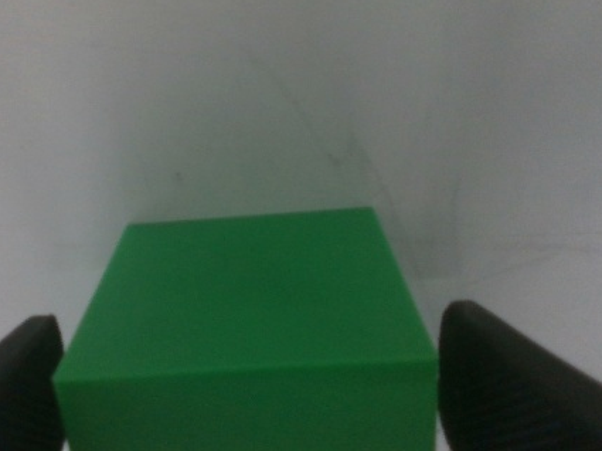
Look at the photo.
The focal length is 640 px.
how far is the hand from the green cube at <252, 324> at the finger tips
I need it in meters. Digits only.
0.020
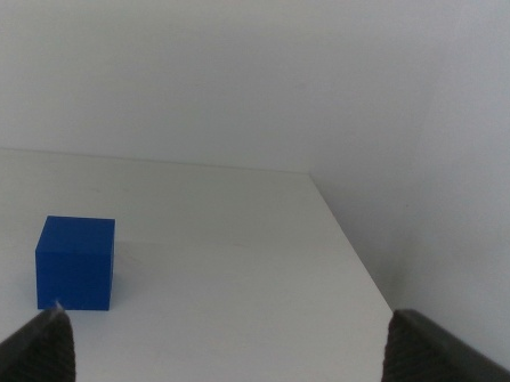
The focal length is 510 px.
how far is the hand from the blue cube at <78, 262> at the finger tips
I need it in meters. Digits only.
0.261
